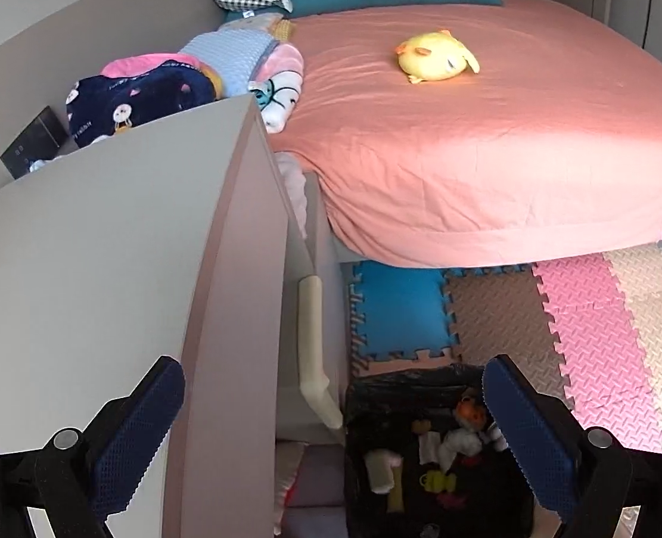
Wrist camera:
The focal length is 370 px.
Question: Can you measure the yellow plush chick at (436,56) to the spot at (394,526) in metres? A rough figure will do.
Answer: 1.12

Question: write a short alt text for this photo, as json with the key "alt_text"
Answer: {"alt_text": "a gripper's view of a bedroom with a bed, folded fabrics, colourful foam floor mats and a dark bin of small items"}

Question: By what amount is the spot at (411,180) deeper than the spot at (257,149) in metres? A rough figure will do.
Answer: 0.42

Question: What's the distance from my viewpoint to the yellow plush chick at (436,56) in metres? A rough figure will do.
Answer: 0.81

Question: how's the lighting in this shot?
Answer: bright on the bed, dim inside the bin

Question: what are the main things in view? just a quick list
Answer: bed, plush toy, pile of fabrics, grey furniture, foam mats, dark bin of small items, gripper jaws

